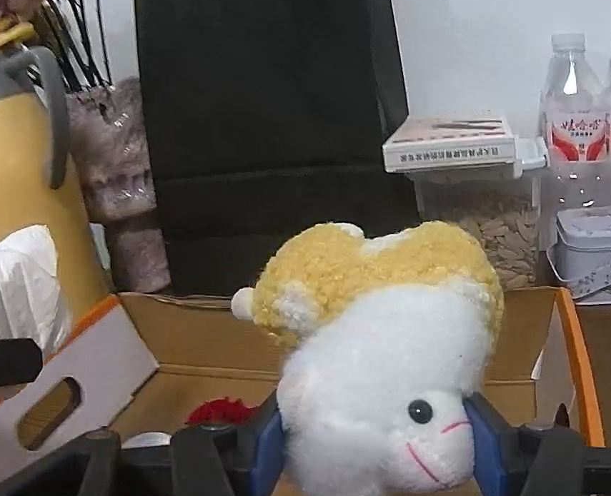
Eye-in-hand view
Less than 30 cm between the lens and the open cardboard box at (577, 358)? Yes
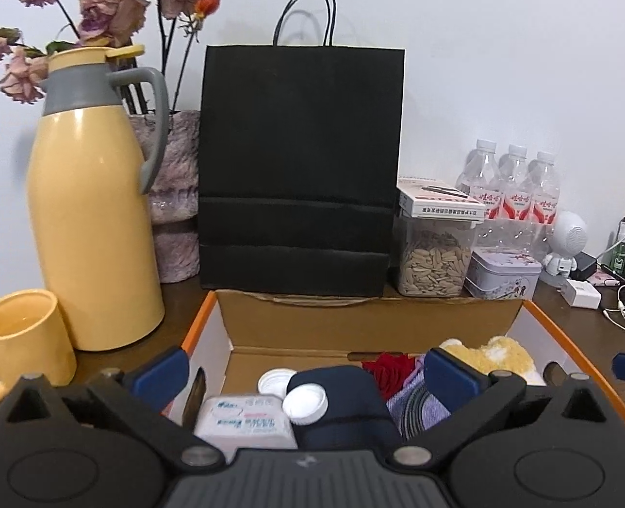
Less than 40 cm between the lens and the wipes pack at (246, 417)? Yes
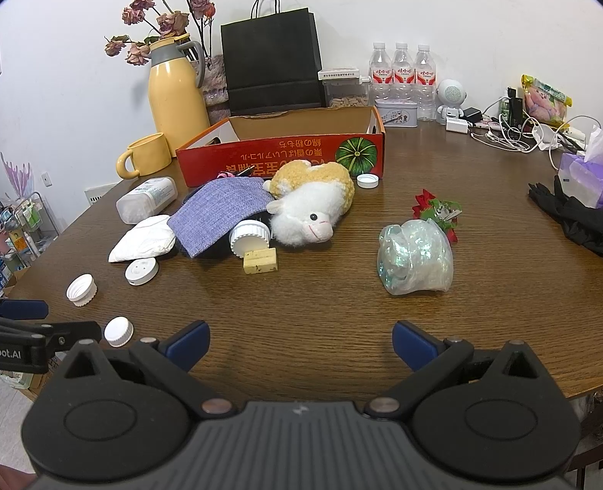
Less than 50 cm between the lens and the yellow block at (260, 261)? Yes
